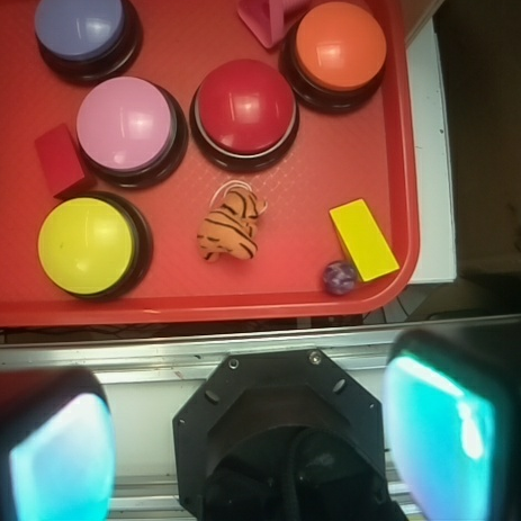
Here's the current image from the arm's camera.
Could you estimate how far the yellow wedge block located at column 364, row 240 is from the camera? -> Looks like 29.0 cm.
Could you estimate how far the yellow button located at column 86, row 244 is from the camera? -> Looks like 25.7 cm.
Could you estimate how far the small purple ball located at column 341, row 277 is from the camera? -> Looks like 28.0 cm.
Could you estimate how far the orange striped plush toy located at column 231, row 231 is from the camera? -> Looks like 25.7 cm.
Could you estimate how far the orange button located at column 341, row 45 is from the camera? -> Looks like 26.9 cm.
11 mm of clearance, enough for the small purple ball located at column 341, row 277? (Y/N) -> N.
